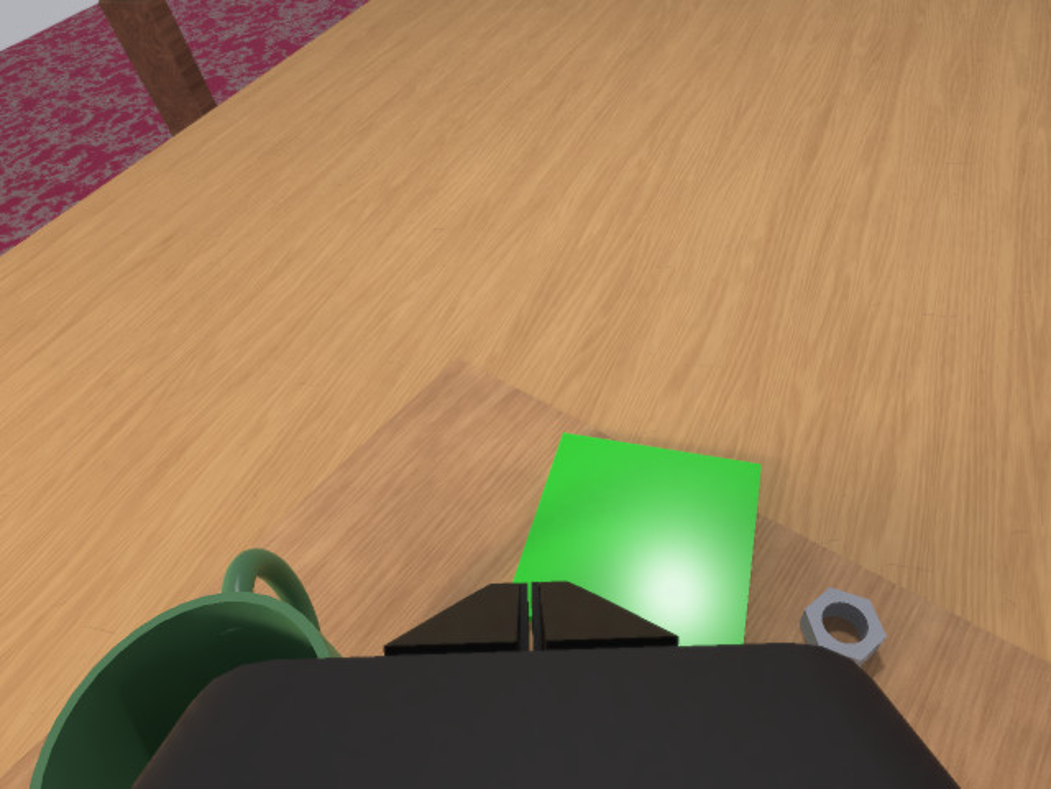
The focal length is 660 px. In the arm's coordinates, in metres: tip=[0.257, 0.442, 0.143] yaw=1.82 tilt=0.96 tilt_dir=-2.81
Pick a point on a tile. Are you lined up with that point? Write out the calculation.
Tile: pixel (649, 535)
Spot straight below the gripper: (569, 735)
Gap right in the image ≈ 0.040 m
Gap up in the image ≈ 0.089 m
Image right, in the arm's axes = (cos(yaw), sin(yaw)) = (cos(1.82), sin(1.82)) = (-0.247, 0.969)
Image up, in the arm's axes = (-sin(yaw), cos(yaw)) = (-0.969, -0.247)
Move = gap right · image right + gap up · image up = 0.040 · (-0.247, 0.969) + 0.089 · (-0.969, -0.247) = (-0.096, 0.017) m
Goal = tip + move = (0.257, 0.442) + (-0.096, 0.017) = (0.161, 0.459) m
Length of the move = √((-0.096)² + 0.017²) = 0.097 m
Lined up (within 0.02 m)? 0.097 ≥ 0.02, so no
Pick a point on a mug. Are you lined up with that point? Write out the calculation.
Mug: pixel (174, 671)
Spot straight below the gripper: (569, 735)
Gap right in the image ≈ -0.118 m
Gap up in the image ≈ 0.014 m
Image right, in the arm's axes = (cos(yaw), sin(yaw)) = (cos(1.82), sin(1.82)) = (-0.247, 0.969)
Image up, in the arm's axes = (-sin(yaw), cos(yaw)) = (-0.969, -0.247)
Move = gap right · image right + gap up · image up = -0.118 · (-0.247, 0.969) + 0.014 · (-0.969, -0.247) = (0.016, -0.118) m
Goal = tip + move = (0.257, 0.442) + (0.016, -0.118) = (0.273, 0.324) m
Length of the move = √(0.016² + (-0.118)²) = 0.119 m
Lined up (within 0.02 m)? 0.119 ≥ 0.02, so no
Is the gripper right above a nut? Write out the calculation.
Nut: pixel (853, 615)
Spot straight below the gripper: (569, 735)
Gap right in the image ≈ 0.115 m
Gap up in the image ≈ 0.044 m
Image right, in the arm's axes = (cos(yaw), sin(yaw)) = (cos(1.82), sin(1.82)) = (-0.247, 0.969)
Image up, in the arm's axes = (-sin(yaw), cos(yaw)) = (-0.969, -0.247)
Move = gap right · image right + gap up · image up = 0.115 · (-0.247, 0.969) + 0.044 · (-0.969, -0.247) = (-0.071, 0.101) m
Goal = tip + move = (0.257, 0.442) + (-0.071, 0.101) = (0.186, 0.543) m
Length of the move = √((-0.071)² + 0.101²) = 0.123 m
Lined up (within 0.02 m)? 0.123 ≥ 0.02, so no
